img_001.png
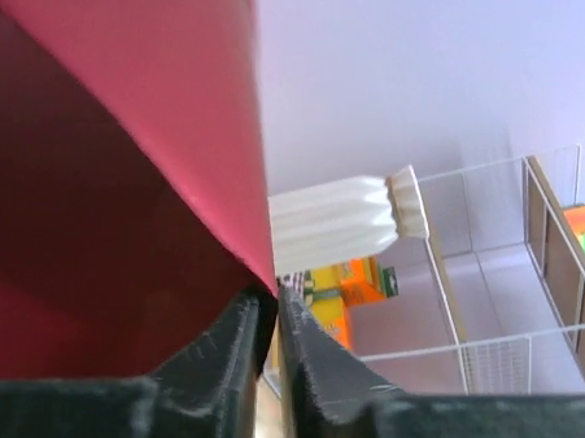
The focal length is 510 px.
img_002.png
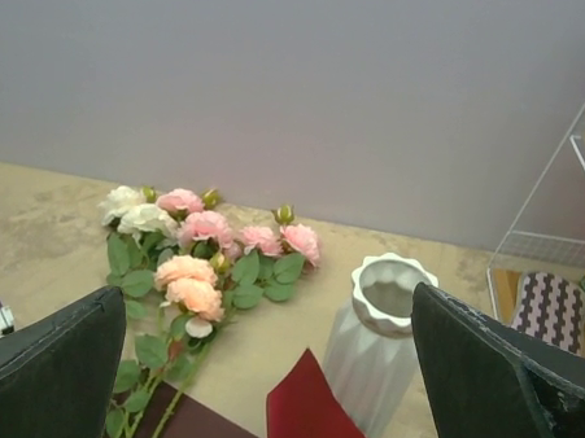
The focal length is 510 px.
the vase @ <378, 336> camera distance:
15.5 inches
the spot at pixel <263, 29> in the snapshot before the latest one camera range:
27.7 inches
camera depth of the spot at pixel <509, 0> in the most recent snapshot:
21.1 inches
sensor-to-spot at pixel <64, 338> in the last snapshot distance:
4.0 inches
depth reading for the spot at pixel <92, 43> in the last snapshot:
25.7 inches
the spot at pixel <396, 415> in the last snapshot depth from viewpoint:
22.4 inches
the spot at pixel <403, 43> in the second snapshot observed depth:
23.0 inches
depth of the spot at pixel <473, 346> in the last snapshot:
4.1 inches
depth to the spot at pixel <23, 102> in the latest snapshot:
29.0 inches
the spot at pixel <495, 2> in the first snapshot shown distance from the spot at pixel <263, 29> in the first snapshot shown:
12.0 inches
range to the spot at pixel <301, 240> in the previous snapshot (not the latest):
19.3 inches
